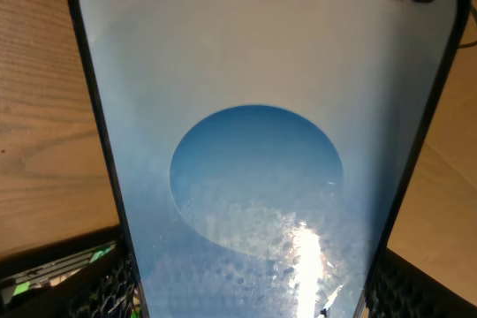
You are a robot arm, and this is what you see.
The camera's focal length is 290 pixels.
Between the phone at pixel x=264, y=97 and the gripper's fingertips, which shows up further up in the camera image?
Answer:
the phone at pixel x=264, y=97
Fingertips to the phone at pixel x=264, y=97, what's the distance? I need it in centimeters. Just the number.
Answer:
5.6
